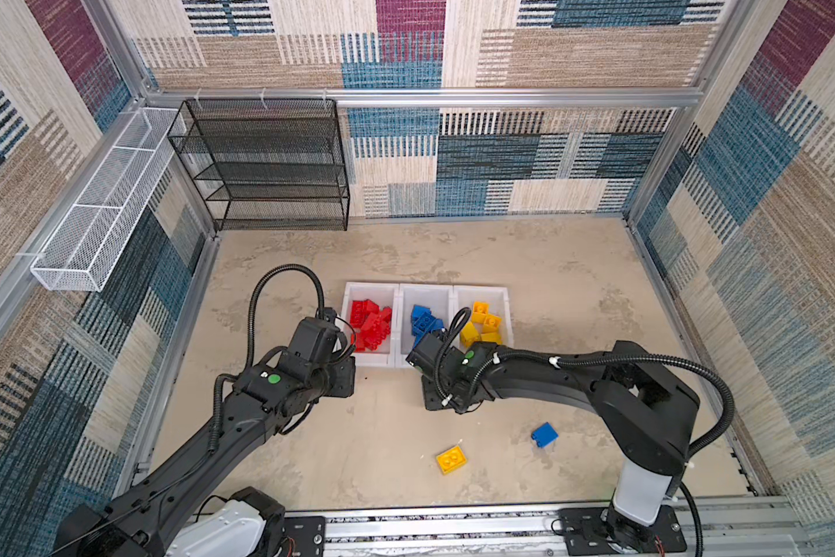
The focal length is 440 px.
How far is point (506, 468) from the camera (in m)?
0.822
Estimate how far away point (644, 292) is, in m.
1.073
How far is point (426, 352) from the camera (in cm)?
70.5
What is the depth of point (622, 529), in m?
0.654
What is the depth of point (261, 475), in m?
0.821
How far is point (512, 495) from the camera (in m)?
0.793
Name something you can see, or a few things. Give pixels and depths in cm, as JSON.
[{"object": "blue lego brick", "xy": [544, 434], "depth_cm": 85.2}, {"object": "aluminium mounting rail", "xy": [473, 554], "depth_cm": 73.9}]
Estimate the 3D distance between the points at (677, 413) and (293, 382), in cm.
45.8
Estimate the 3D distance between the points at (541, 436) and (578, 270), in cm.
44.9
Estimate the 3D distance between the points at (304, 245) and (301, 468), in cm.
56.4
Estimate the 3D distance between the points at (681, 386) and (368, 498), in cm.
55.7
